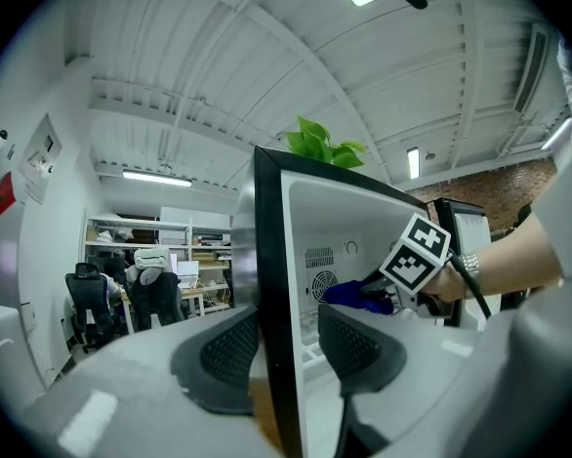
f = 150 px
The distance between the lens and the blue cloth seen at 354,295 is 0.3 m.
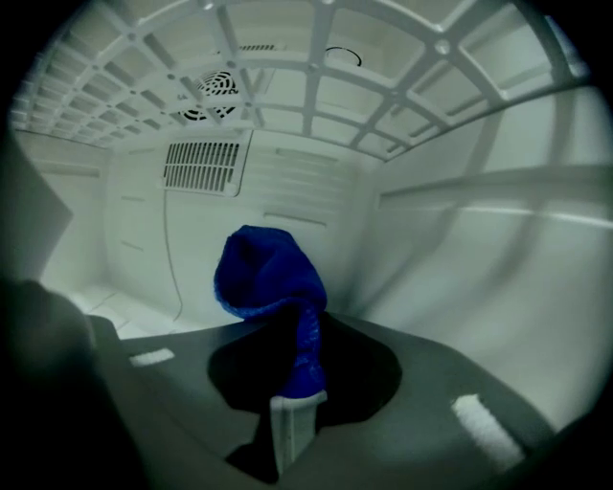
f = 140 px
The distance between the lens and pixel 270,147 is 0.1 m.
